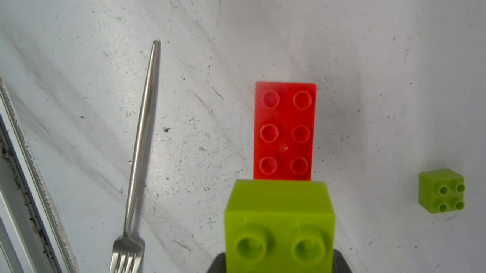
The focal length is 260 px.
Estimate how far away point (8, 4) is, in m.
0.20
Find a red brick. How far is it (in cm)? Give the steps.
Pixel: (286, 129)
Edge pixels: (254, 130), (314, 132)
Size in pixels = √((314 - 254)² + (132 - 130)²) = 60 px
True size ≈ 3.1 cm
Depth = focal length · true size / size in pixels = 260 · 3.1 / 60 = 13.4 cm
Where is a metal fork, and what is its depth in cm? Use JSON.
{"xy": [140, 169], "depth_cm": 22.0}
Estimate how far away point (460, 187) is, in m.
0.24
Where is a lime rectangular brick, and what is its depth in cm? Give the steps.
Pixel: (278, 220)
Edge pixels: (226, 264), (332, 264)
Size in pixels = 332 - 226 = 106 px
True size ≈ 3.3 cm
Depth = focal length · true size / size in pixels = 260 · 3.3 / 106 = 8.1 cm
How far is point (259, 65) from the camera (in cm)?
22.1
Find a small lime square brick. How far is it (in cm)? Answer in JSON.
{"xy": [441, 191], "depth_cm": 23.7}
